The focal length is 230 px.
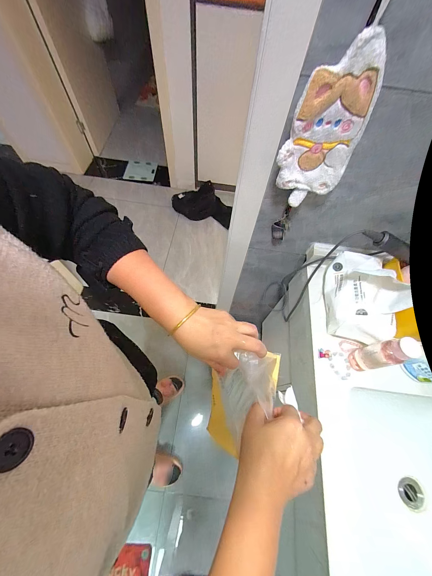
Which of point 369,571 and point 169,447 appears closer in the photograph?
point 369,571

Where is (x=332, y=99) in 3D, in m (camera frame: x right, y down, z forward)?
(0.168, -0.272, 0.326)

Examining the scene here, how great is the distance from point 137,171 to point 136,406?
7.662 feet

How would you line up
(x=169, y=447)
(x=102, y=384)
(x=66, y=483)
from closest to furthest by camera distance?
1. (x=66, y=483)
2. (x=102, y=384)
3. (x=169, y=447)

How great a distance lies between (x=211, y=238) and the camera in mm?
1780

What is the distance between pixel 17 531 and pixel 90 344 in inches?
4.22

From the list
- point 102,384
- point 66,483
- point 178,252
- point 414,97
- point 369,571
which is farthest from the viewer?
point 178,252

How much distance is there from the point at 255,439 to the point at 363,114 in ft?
1.576

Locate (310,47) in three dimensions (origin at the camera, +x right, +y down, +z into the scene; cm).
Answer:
(12.3, -31.4, 29.6)

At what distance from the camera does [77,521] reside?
137 millimetres

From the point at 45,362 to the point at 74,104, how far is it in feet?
8.289

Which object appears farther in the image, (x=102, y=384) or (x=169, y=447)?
(x=169, y=447)

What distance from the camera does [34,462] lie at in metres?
0.137

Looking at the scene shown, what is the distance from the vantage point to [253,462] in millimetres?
237

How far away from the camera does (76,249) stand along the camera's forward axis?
30.3 cm

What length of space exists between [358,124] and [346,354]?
0.476 m

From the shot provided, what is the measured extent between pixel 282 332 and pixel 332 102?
656 mm

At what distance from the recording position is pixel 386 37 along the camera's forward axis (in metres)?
0.285

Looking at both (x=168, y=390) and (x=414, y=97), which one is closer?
(x=414, y=97)

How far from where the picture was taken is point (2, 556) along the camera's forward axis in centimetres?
10.6

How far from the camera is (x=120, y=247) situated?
322mm

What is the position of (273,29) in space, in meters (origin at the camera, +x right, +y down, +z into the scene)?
(0.071, -0.321, 0.282)

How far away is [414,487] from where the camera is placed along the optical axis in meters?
0.586
